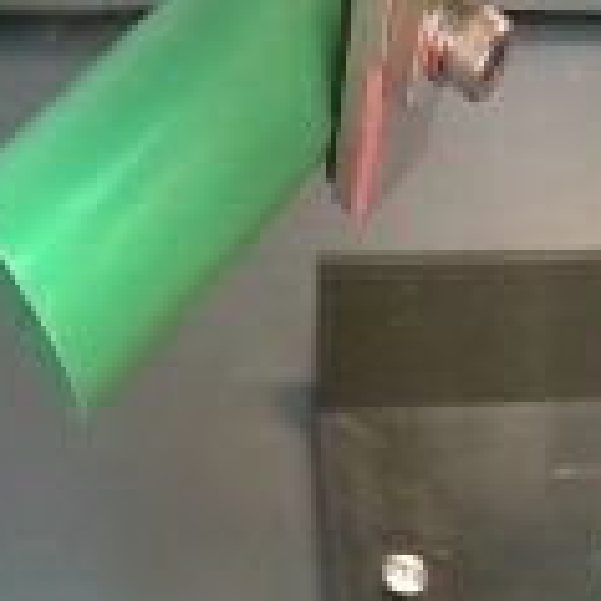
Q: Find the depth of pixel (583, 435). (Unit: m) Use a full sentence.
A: The depth of pixel (583, 435) is 0.283 metres.
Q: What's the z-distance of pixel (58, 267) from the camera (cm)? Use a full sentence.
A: Pixel (58, 267) has a depth from the camera of 11.2 centimetres.
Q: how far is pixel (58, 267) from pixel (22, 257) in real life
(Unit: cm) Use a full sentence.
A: distance from pixel (22, 257) to pixel (58, 267) is roughly 0.5 centimetres
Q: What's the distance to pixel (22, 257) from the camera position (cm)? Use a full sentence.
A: Relative to the camera, pixel (22, 257) sits at a depth of 10.9 centimetres.
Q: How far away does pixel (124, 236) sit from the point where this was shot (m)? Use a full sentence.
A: Pixel (124, 236) has a depth from the camera of 0.118 metres.
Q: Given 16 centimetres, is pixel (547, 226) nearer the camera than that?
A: No.
